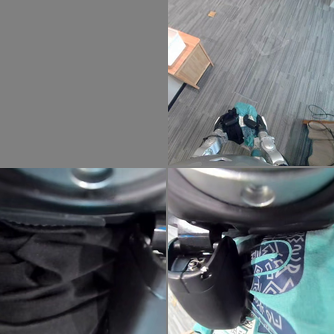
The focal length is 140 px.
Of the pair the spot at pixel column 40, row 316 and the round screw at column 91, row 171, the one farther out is the spot at pixel column 40, row 316.
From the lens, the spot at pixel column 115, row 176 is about 0.048 meters away.
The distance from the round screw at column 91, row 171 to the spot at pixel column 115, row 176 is 0.008 meters.
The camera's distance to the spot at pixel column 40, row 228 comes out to 0.066 meters.
